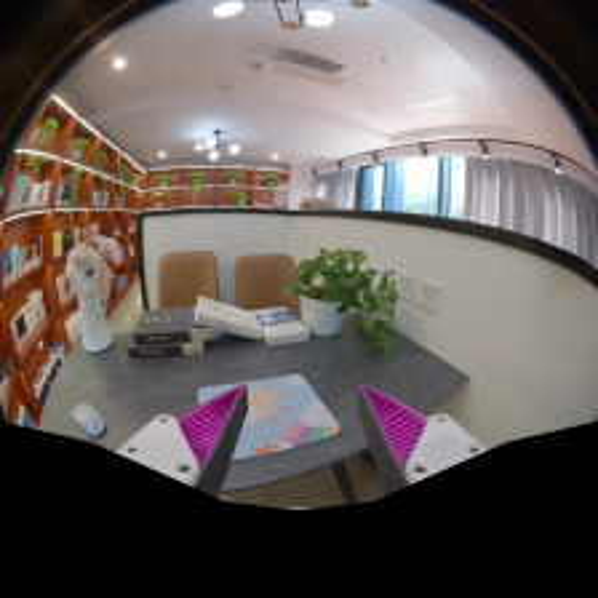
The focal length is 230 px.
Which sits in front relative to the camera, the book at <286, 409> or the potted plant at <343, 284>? book
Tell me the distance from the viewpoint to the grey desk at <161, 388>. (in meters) 0.441
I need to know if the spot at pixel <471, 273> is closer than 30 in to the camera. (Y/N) Y
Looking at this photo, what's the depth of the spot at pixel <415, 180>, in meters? 2.507
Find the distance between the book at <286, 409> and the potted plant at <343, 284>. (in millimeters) 360
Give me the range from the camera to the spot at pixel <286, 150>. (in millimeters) 3323
